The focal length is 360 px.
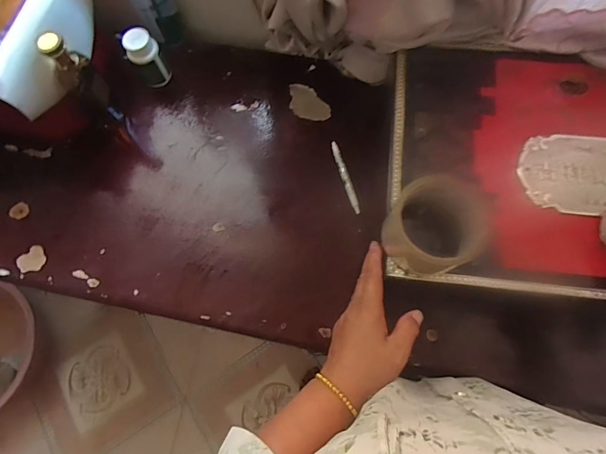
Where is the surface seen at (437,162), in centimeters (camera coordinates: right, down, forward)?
(15.4, -7.3, 41.5)

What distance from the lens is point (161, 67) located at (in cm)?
58.2

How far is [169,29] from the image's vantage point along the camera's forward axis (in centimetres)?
61.4

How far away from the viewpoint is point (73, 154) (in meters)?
0.580

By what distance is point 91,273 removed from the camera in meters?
0.517

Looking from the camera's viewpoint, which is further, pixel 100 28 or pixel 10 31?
pixel 100 28

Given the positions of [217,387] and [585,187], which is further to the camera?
[217,387]

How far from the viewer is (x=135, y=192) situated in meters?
0.553

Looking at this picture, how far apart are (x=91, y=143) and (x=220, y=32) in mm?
284

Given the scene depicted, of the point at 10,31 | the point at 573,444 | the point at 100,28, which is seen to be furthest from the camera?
the point at 100,28

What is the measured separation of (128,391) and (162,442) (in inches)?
7.85

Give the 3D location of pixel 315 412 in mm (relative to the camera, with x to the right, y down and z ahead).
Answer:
(11, 163, 319)

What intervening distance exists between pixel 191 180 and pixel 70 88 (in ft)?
0.649

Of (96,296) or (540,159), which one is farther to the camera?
(96,296)

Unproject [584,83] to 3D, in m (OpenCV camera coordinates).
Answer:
(0.341, -0.174, 0.439)

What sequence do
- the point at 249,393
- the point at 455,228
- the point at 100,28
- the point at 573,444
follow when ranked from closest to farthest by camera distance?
the point at 573,444
the point at 455,228
the point at 100,28
the point at 249,393

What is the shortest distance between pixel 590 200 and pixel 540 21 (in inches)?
8.56

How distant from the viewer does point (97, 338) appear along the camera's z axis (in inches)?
49.74

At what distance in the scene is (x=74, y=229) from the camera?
0.538 metres

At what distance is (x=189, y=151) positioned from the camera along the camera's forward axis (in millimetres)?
572

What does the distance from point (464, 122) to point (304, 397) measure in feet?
1.158

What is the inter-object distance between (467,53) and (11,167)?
0.694 metres

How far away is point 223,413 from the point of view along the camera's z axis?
120.4 centimetres
